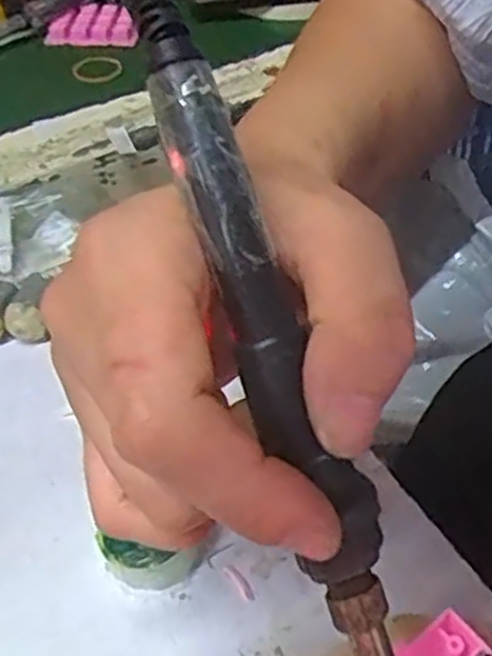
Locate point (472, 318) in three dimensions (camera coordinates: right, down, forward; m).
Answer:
(0.242, -0.010, 0.827)

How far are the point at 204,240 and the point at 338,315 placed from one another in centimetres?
3.4

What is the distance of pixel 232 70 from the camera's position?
1.571 feet

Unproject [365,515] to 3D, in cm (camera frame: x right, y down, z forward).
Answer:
(2.6, 4.0, 16.9)

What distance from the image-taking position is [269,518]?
15.4 centimetres

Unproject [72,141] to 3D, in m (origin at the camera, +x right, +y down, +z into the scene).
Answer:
(-0.092, -0.100, 0.435)

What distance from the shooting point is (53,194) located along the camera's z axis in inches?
16.29

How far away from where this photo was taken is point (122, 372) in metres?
0.155

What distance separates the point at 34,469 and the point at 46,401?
0.108 ft

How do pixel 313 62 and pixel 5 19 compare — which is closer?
pixel 313 62

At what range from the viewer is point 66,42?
0.546 meters

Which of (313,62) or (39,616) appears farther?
(313,62)

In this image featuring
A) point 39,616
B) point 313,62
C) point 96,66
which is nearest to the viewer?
point 39,616

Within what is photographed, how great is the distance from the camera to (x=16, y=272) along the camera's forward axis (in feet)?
1.259

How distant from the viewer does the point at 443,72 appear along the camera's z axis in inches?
13.16

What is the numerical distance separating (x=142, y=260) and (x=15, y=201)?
0.262 meters

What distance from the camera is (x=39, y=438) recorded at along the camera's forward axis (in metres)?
0.322

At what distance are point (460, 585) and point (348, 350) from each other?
0.474 feet

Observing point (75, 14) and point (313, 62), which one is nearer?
point (313, 62)

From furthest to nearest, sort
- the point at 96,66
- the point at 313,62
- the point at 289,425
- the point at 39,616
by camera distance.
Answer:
the point at 96,66 → the point at 313,62 → the point at 39,616 → the point at 289,425

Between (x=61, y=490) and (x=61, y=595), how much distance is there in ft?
0.132

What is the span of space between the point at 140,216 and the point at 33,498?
0.538 ft

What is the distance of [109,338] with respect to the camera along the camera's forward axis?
0.158 m
